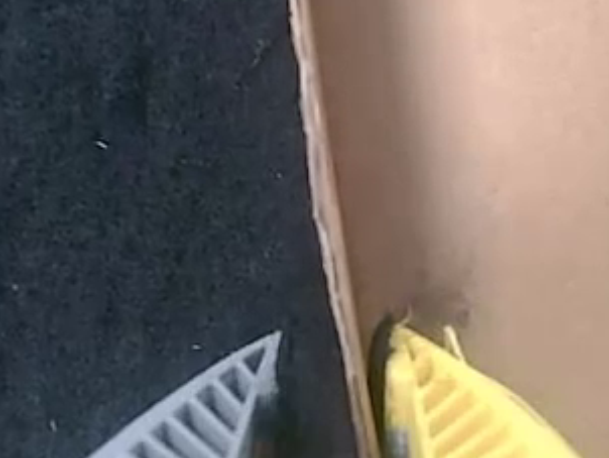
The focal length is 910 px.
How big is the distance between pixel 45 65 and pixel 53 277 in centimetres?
3.7

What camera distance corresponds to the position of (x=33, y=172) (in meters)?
0.16

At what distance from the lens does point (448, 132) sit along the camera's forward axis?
0.16 metres

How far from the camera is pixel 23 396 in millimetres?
159

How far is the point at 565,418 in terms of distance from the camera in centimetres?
15.2

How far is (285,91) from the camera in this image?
163mm

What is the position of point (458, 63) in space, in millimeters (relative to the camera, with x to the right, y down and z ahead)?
(27, -29, 159)

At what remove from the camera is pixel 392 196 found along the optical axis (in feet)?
0.51

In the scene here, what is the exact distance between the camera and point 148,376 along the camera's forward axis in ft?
0.52

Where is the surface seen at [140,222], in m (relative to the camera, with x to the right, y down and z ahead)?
(-0.028, -0.001, 0.162)

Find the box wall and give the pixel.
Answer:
(321, 122)

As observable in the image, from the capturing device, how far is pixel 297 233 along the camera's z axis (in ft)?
0.53

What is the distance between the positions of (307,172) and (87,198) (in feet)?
0.12

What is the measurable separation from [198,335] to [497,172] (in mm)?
58
